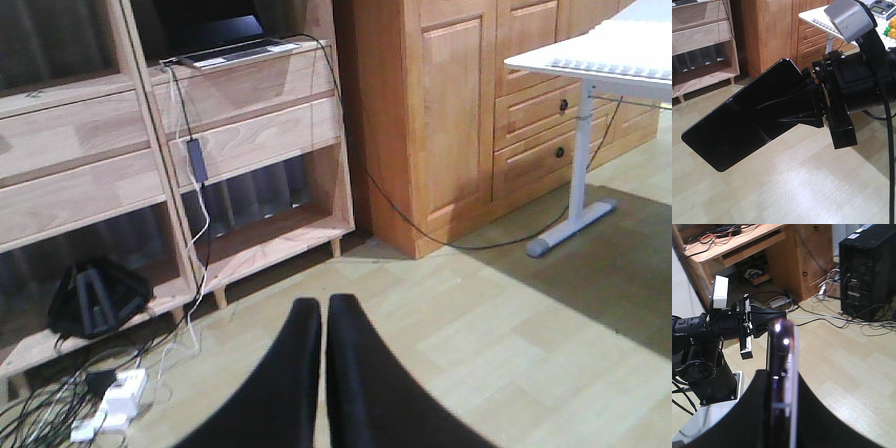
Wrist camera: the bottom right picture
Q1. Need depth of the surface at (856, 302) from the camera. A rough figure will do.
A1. Estimated at 173 cm.

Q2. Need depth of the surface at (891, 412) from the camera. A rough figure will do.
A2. Estimated at 124 cm.

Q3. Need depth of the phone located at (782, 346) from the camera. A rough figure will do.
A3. Estimated at 9 cm.

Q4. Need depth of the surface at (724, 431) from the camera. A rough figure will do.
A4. Estimated at 7 cm.

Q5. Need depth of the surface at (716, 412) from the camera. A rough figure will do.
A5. Estimated at 58 cm.

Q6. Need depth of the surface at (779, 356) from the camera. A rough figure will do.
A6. Estimated at 9 cm.

